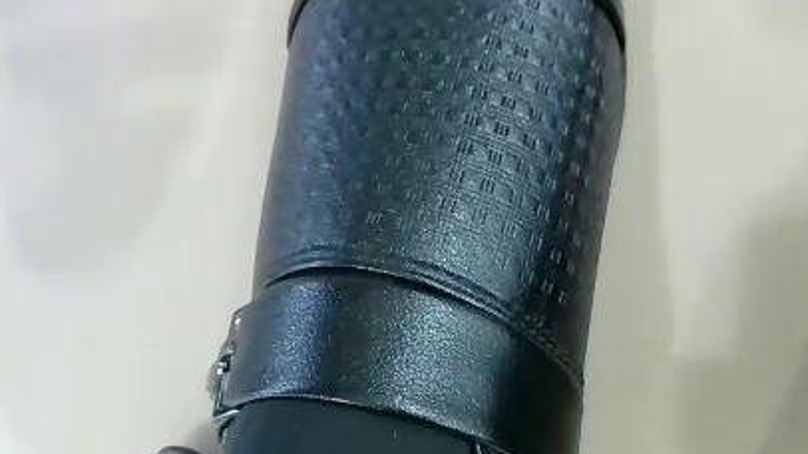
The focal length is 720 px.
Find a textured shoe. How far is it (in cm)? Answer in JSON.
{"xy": [406, 347], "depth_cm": 10.9}
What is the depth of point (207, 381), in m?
0.228
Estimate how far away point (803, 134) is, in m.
0.165
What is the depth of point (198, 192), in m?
0.212
